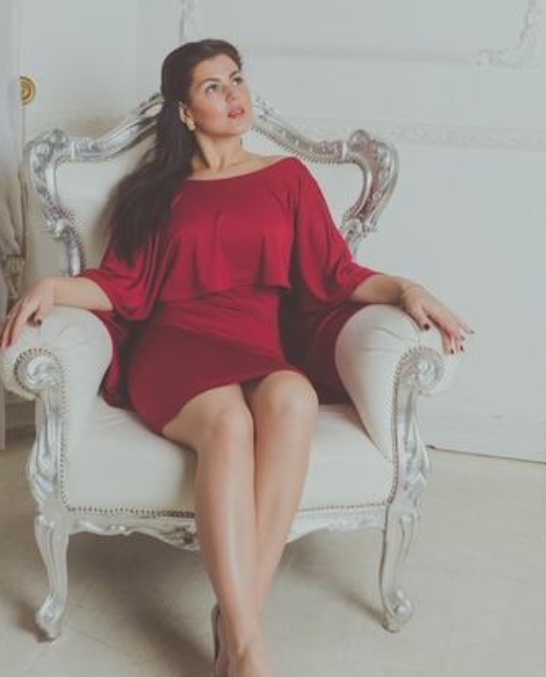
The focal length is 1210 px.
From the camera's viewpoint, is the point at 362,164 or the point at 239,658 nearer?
the point at 239,658

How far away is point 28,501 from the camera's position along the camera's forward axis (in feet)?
9.85

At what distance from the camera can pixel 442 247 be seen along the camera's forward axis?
3.32 m

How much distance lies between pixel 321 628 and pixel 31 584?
2.07ft

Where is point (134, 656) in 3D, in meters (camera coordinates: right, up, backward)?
(-0.27, -0.61, -2.35)

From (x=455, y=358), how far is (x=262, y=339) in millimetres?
427

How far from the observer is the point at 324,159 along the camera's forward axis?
2.82 m

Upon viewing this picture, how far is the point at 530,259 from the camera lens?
3.27 m

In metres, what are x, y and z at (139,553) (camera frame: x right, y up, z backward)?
(-0.30, -0.49, -2.77)

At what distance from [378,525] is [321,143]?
929 mm

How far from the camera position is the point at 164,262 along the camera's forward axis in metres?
2.58

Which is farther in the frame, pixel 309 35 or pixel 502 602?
pixel 309 35

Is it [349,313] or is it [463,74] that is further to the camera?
[463,74]

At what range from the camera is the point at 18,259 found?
10.5 ft

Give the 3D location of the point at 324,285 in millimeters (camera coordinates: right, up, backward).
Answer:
(113, 117, -2651)

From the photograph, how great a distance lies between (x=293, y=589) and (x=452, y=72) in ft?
4.75

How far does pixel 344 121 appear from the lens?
3.32 m

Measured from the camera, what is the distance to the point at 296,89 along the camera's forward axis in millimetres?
3349

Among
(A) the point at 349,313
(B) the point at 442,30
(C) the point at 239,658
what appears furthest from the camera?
(B) the point at 442,30

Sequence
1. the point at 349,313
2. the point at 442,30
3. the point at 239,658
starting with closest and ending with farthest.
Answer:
the point at 239,658
the point at 349,313
the point at 442,30

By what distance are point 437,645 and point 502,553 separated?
46 cm

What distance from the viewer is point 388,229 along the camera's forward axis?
132 inches

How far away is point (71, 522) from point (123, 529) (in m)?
0.10
